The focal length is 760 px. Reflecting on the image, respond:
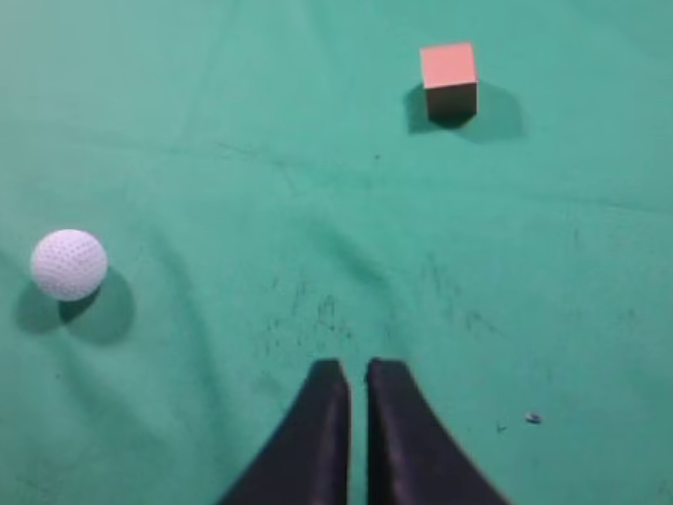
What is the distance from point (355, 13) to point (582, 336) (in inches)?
10.69

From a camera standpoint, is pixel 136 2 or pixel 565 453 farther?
pixel 136 2

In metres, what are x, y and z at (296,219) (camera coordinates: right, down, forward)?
(-0.024, -0.020, 0.460)

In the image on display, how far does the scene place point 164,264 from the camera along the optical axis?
46.8 centimetres

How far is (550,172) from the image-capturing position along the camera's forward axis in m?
0.434

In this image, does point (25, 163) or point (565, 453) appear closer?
point (565, 453)

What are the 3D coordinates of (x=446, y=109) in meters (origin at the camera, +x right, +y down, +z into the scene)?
(0.067, -0.088, 0.458)

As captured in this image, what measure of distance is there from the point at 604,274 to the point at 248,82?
265 millimetres

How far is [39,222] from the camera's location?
1.655 feet

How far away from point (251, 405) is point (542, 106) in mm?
244

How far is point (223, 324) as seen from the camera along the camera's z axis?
1.447ft

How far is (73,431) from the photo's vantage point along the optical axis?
43.2 centimetres

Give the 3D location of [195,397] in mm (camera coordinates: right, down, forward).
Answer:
(-77, 79, 424)

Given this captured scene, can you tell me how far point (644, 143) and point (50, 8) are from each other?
0.454 m

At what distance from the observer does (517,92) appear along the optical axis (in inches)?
18.15

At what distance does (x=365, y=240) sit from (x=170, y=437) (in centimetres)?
15.1

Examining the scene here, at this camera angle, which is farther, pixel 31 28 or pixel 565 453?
pixel 31 28

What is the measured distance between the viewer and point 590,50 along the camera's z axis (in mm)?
462

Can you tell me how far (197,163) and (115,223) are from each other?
64 mm

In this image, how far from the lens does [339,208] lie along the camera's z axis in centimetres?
45.6

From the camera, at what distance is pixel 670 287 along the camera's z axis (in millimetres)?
390
